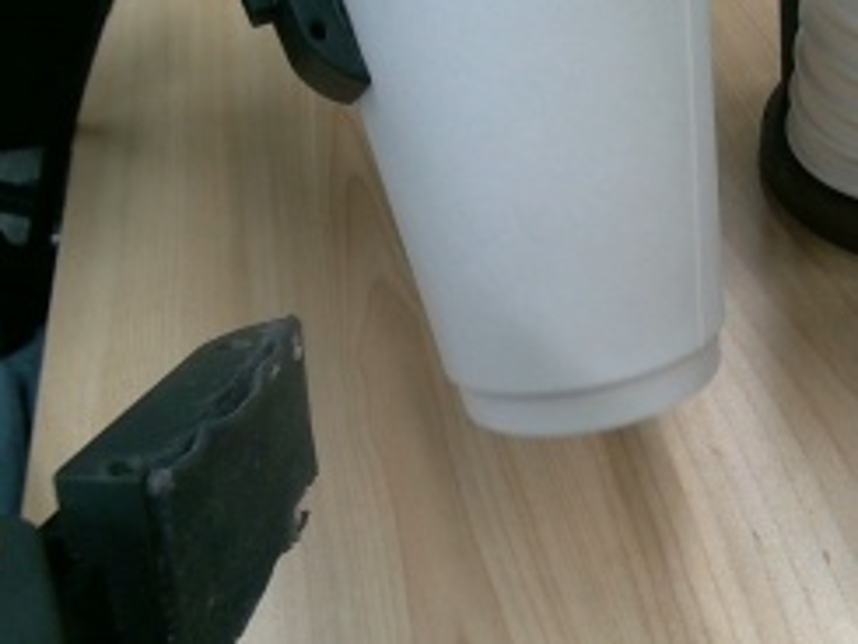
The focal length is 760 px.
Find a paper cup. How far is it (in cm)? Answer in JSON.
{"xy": [527, 5], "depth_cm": 12.0}
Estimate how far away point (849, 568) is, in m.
0.187
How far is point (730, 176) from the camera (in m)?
0.272
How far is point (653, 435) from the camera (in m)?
0.217
